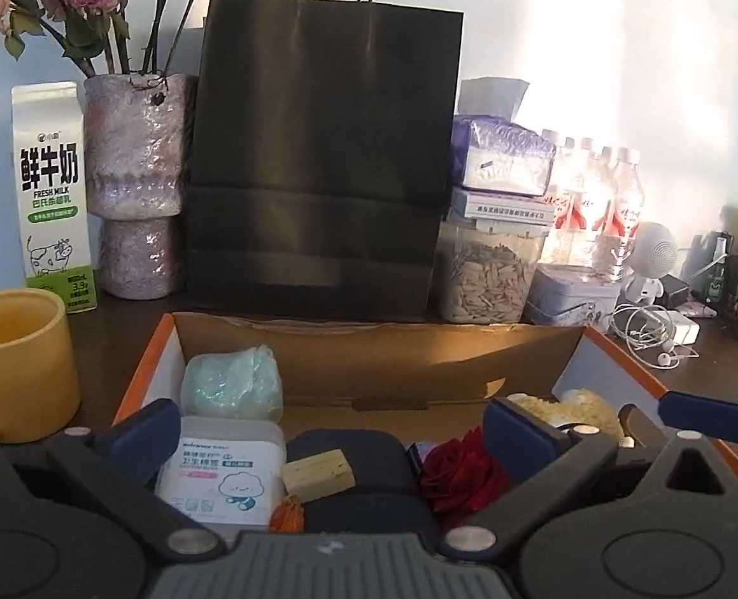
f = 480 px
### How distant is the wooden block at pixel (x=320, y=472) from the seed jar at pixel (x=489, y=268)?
Approximately 33.7 centimetres.

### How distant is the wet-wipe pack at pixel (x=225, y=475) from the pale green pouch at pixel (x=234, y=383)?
Approximately 7.1 centimetres.

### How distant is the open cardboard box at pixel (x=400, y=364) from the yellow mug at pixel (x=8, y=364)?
Approximately 26.4 centimetres.

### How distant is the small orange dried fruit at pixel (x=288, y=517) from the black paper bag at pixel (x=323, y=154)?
Approximately 34.6 centimetres.

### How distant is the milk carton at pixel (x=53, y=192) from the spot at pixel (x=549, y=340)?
Approximately 45.5 centimetres.

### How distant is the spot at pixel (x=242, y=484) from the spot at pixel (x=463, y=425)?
Approximately 18.7 centimetres.

